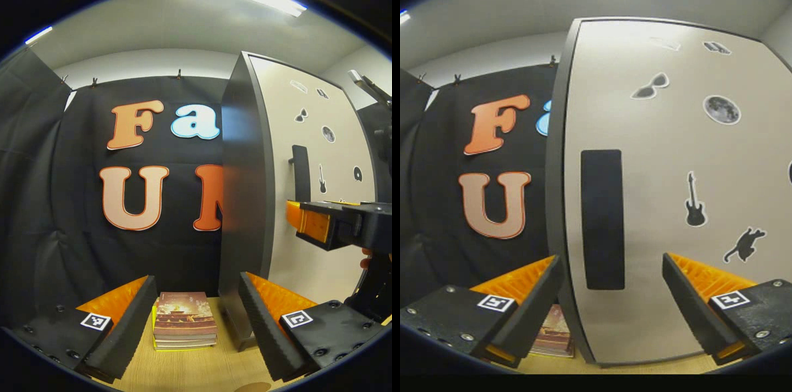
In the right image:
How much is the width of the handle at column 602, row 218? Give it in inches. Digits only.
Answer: 1.3
